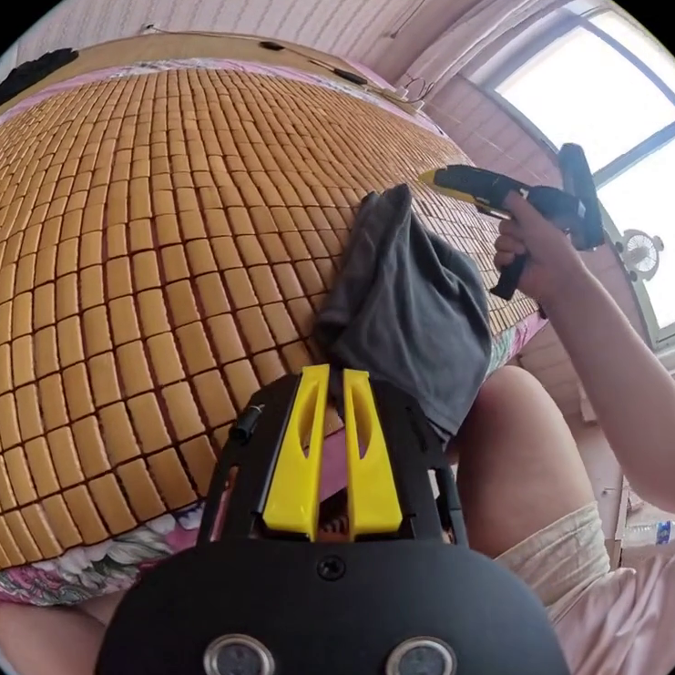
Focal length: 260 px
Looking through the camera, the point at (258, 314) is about 22.6 cm away.
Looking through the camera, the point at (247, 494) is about 6.1 cm away.
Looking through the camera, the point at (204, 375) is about 18.5 cm away.
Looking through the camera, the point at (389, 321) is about 28.7 cm away.
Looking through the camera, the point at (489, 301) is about 46.7 cm away.
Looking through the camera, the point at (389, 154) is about 55.4 cm away.
